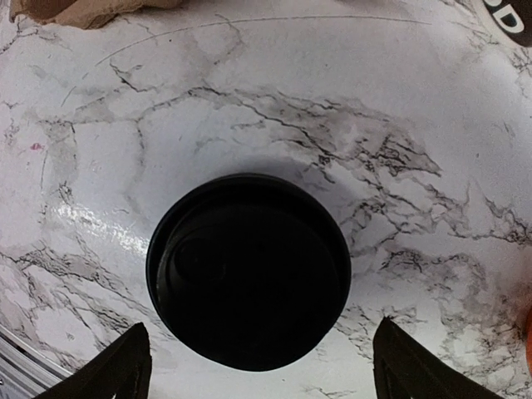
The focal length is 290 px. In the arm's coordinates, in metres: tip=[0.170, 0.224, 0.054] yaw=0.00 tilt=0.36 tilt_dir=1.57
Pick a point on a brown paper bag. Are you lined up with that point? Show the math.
Brown paper bag: at (86, 14)
Spot straight below the gripper: (262, 325)
Error right in the image: about -0.066 m
Error up in the image: about 0.122 m
Image right, in the arm's axes = (cos(yaw), sin(yaw)) = (cos(0.00), sin(0.00)) = (1.000, 0.000)
Image up, in the arm's axes = (-sin(yaw), cos(yaw)) = (0.000, 1.000)
Move = error right * image right + error up * image up = -0.066 * (1.000, 0.000) + 0.122 * (0.000, 1.000) = (-0.066, 0.122) m
Goal = tip + move = (0.170, 0.224) + (-0.066, 0.122) = (0.104, 0.346) m
Length of the move = sqrt((-0.066)^2 + 0.122^2) = 0.139 m
Lined up (within 0.02 m)? 0.139 >= 0.02, so no
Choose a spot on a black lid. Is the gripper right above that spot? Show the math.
Black lid: at (248, 263)
Spot straight below the gripper: (262, 325)
Error right in the image: about -0.005 m
Error up in the image: about 0.026 m
Image right, in the arm's axes = (cos(yaw), sin(yaw)) = (cos(0.00), sin(0.00)) = (1.000, 0.000)
Image up, in the arm's axes = (-sin(yaw), cos(yaw)) = (0.000, 1.000)
Move = error right * image right + error up * image up = -0.005 * (1.000, 0.000) + 0.026 * (0.000, 1.000) = (-0.005, 0.026) m
Goal = tip + move = (0.170, 0.224) + (-0.005, 0.026) = (0.165, 0.250) m
Length of the move = sqrt((-0.005)^2 + 0.026^2) = 0.026 m
Lined up (within 0.02 m)? 0.026 >= 0.02, so no
